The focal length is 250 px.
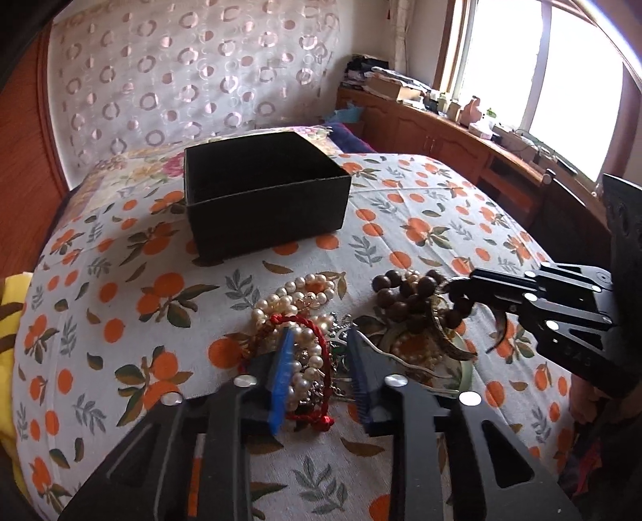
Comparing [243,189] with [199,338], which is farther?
[243,189]

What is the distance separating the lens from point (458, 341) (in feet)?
0.506

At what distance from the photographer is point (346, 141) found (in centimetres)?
116.3

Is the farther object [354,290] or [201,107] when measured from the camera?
[201,107]

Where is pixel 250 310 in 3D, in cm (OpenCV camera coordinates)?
(-4.7, 2.6, 16.1)

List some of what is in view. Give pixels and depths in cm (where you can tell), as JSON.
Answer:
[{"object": "yellow plush toy", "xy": [12, 332]}, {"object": "red cord bracelet", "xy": [304, 327]}, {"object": "wooden counter", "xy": [461, 144], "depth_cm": 107.9}, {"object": "open black box", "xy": [261, 192], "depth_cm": 15.8}, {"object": "pale green bangle", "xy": [466, 372]}]

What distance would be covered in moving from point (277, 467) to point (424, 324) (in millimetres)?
126

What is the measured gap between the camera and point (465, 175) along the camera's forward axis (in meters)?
1.137

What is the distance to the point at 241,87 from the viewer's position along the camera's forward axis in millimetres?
1461

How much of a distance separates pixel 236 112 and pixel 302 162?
1915mm

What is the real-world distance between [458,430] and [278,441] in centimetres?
9.4

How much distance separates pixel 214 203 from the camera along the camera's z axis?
0.481 ft

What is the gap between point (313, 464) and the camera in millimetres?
101

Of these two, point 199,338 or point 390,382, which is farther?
point 199,338

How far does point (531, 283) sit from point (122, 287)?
1.012 ft

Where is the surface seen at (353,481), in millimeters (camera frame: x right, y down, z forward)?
(18, 111, 96)

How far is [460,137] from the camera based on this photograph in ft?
3.493

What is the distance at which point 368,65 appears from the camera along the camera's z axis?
1.462 metres
